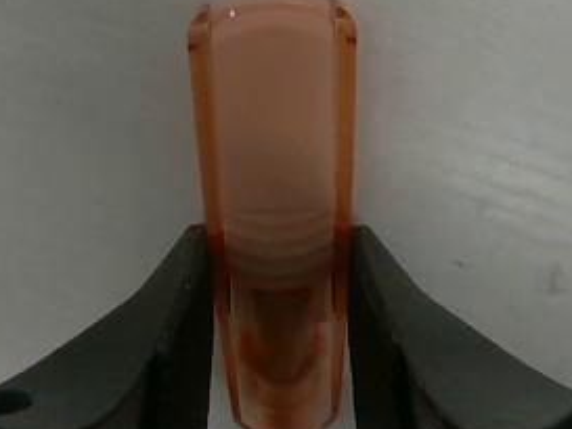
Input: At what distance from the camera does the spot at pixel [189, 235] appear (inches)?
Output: 5.5 inches
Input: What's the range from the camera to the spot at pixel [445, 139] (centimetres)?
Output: 14.0 centimetres
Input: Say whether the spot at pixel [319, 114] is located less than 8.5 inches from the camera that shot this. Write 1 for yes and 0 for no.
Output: 1
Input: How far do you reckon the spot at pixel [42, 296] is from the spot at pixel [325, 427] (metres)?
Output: 0.059 metres
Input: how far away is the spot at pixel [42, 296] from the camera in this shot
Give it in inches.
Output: 6.1 inches
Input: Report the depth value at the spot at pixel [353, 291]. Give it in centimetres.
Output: 13.1 centimetres
